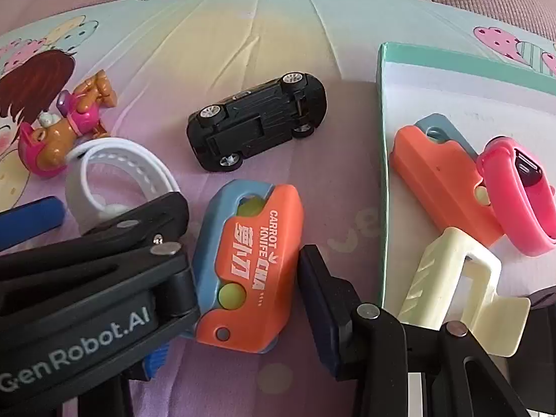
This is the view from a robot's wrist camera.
Q1. Please tell me the depth of the tray as seen from the camera.
A1. ~14.6 cm

Q2. To pick up the black toy car, how wide is it across?
A2. ~3.2 cm

Q3. Depth of the black toy car from the viewer?
A3. ~15.1 cm

Q4. Give me a length estimate for the black toy car.
A4. ~7.5 cm

